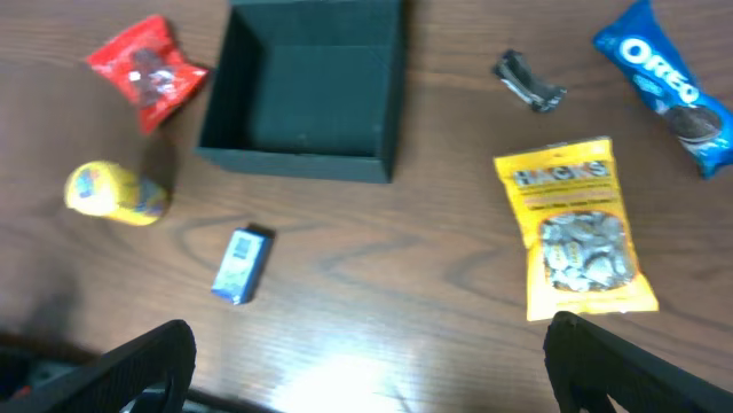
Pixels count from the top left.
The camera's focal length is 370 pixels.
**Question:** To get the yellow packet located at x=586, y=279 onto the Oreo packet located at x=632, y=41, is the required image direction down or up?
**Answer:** up

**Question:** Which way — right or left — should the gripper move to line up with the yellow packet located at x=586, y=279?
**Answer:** right

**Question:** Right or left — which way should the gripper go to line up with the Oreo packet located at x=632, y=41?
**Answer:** right

